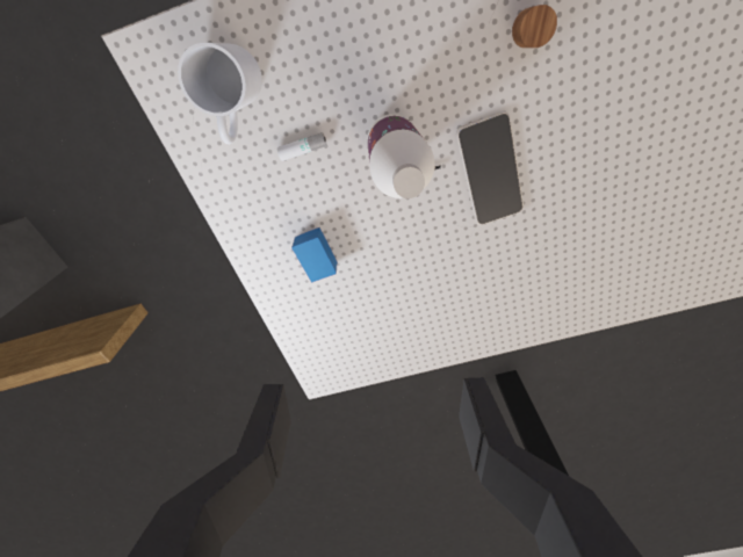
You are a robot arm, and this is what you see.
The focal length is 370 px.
The lateral shift required before the jaws line up with the battery is 8.5 centimeters to the left.
Looking down the gripper's axis, the fingertips are behind the bottle by 27.9 centimeters.
To face the bottle head-on, the hand should translate 3.1 centimeters to the right and 2.9 centimeters up.
To be in line with the block, the fingertips should slide 7.8 centimeters to the left.
The lateral shift required before the jaws line up with the point at (302, 157) is 8.9 centimeters to the left.
